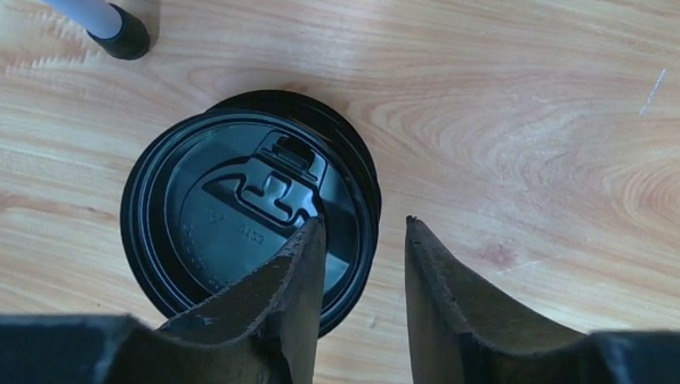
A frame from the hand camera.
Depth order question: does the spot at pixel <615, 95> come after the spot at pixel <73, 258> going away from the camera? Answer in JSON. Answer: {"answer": false}
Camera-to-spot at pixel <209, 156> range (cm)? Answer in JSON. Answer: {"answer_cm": 17.9}
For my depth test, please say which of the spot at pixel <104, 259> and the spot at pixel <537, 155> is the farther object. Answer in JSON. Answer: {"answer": "spot at pixel <104, 259>"}
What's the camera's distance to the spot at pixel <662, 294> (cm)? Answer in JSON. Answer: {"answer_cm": 24.7}
